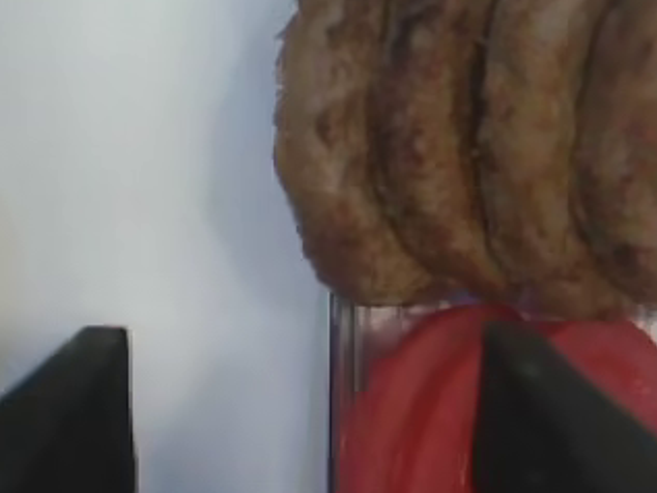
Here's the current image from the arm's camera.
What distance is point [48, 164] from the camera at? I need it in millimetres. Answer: 269 mm
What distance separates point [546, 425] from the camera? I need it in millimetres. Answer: 93 mm
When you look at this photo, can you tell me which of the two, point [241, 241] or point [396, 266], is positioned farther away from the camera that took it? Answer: point [241, 241]
